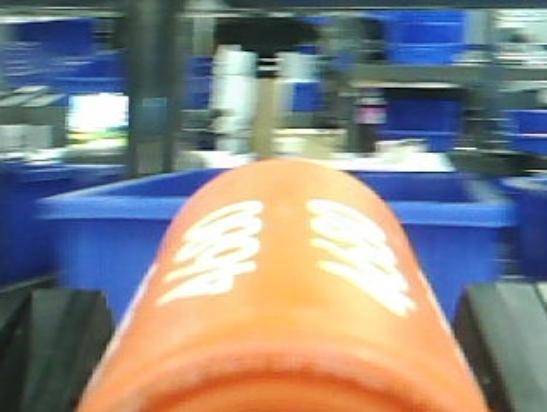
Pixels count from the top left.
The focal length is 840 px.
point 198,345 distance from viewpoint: 83mm
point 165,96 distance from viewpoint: 1290mm
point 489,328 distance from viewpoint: 103mm
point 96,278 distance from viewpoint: 767mm
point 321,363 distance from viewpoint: 80mm
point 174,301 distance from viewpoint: 102mm
